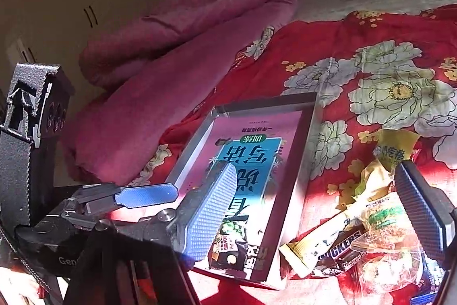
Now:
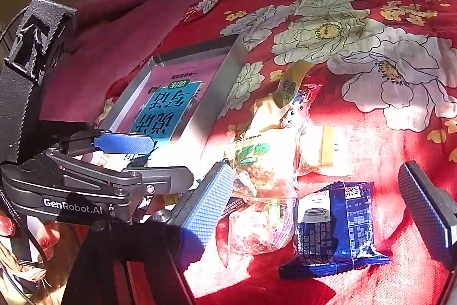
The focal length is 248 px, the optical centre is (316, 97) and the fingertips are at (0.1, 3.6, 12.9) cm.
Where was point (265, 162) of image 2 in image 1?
[399, 222]
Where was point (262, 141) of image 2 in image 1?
[393, 205]
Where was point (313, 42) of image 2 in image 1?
[390, 103]
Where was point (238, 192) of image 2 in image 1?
[370, 246]
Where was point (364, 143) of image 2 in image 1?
[455, 194]
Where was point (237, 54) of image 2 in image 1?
[317, 113]
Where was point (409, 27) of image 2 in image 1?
out of view
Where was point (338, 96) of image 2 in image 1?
[430, 157]
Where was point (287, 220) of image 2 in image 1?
[418, 263]
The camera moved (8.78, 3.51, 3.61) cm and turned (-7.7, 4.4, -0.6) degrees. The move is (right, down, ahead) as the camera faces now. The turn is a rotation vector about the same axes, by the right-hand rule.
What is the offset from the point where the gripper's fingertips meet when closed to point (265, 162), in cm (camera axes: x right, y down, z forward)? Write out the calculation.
Match in image 1: (399, 222)
Lens distortion: too large to triangulate
Depth ≈ 15.6 cm
Right of the camera ≈ -3.4 cm
Down from the camera ≈ 4.3 cm
From the fingertips = (right, down, depth) - fingertips = (-3.4, 4.3, 15.6) - (0.1, 3.6, 12.9) = (-3.5, 0.7, 2.7) cm
Would the fingertips close on that exact spot? no
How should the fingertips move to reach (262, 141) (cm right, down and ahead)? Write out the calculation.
Match in image 1: (393, 205)
Lens distortion: too large to triangulate
Depth ≈ 17.0 cm
Right of the camera ≈ -3.9 cm
Down from the camera ≈ 3.1 cm
From the fingertips = (right, down, depth) - fingertips = (-3.9, 3.1, 17.0) - (0.1, 3.6, 12.9) = (-4.0, -0.5, 4.1) cm
Would the fingertips close on that exact spot? no
